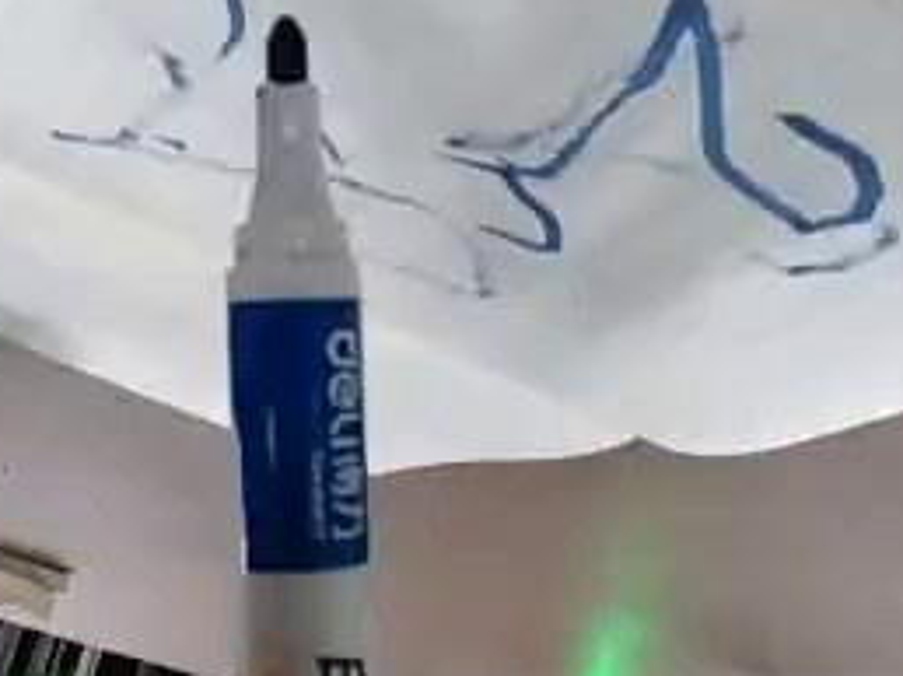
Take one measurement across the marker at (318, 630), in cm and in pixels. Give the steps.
True size ≈ 1.3 cm
Edge pixels: (245, 633), (367, 629)
Apparent size = √((367 − 245)² + (633 − 629)²) = 122 px
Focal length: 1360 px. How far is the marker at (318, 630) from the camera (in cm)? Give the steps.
Distance = focal length × true size ÷ apparent size = 1360 × 1.3 ÷ 122 = 14.5 cm
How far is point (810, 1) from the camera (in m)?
0.144
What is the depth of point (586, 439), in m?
0.292
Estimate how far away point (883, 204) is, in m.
0.175
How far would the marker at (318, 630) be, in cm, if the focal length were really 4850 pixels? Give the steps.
Distance = focal length × true size ÷ apparent size = 4850 × 1.3 ÷ 122 = 51.7 cm
